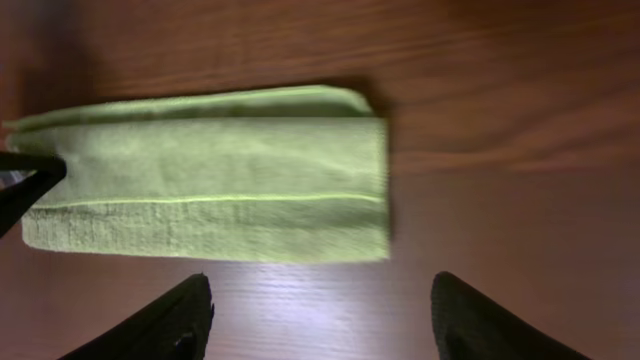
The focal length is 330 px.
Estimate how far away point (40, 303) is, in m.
0.310
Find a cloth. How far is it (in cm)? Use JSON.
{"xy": [232, 176], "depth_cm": 24.4}
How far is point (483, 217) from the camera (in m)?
0.215
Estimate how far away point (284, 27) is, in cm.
21.9
